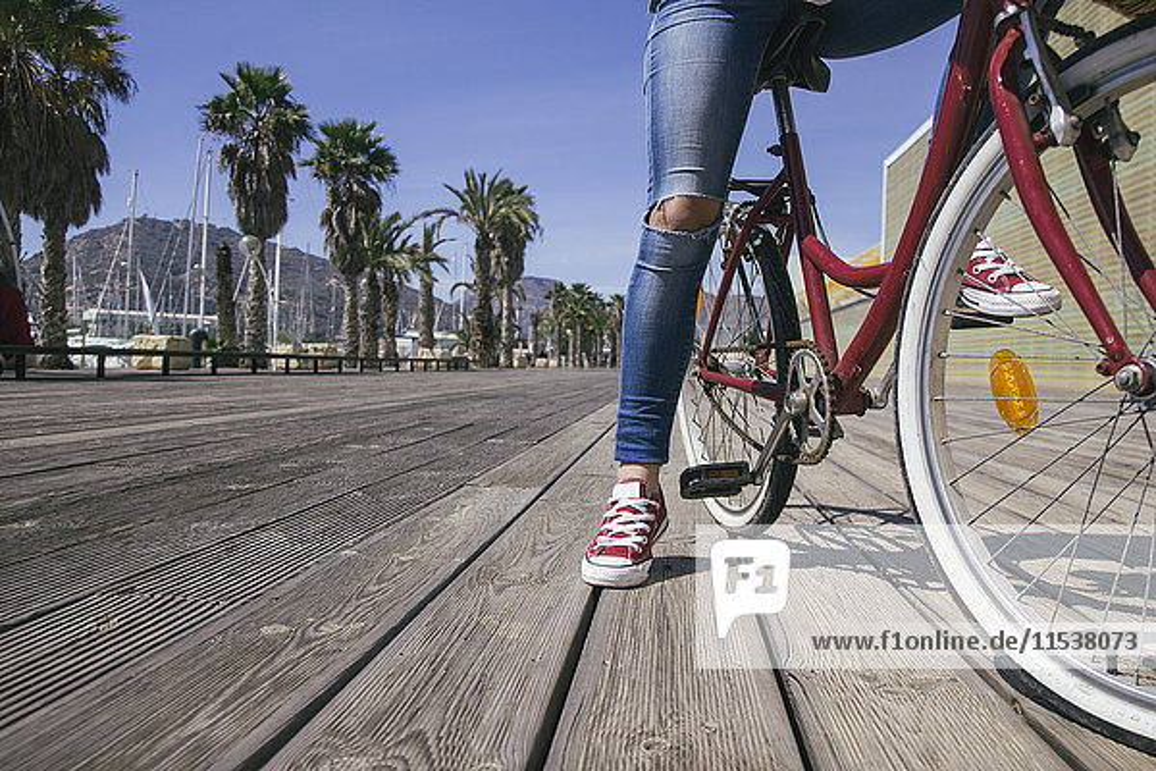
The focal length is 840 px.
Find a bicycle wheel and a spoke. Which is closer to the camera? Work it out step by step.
Bicycle wheel: at (740, 355), depth ~ 191.6 cm
Spoke: at (1087, 511), depth ~ 104.4 cm
Depths: 104.4 < 191.6
Closer: spoke
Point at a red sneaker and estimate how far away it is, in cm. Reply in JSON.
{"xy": [625, 536], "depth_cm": 141.6}
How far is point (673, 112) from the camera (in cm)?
146.5
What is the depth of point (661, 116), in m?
1.484
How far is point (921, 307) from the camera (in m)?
1.201
